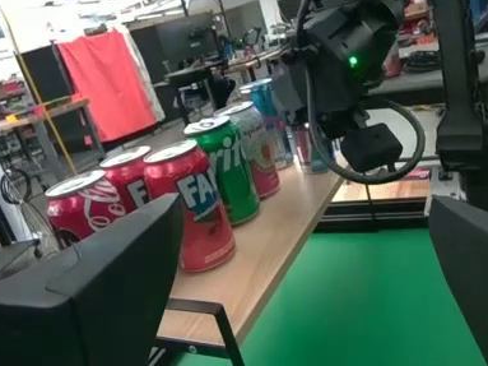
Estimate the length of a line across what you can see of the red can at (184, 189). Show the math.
Physical span ~ 12.4 cm
Opposite edges: (168, 147), (213, 266)
Span in the image = sqrt((213 - 168)**2 + (266 - 147)**2) = 127 px
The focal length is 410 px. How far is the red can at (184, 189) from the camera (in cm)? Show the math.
Depth = focal length * physical span / span in the image = 410 * 12.4 / 127 = 40.0 cm
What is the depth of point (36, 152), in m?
3.818
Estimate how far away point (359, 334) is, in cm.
47.6
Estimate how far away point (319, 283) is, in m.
0.584
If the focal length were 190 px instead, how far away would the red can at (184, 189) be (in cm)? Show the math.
Depth = focal length * physical span / span in the image = 190 * 12.4 / 127 = 18.6 cm
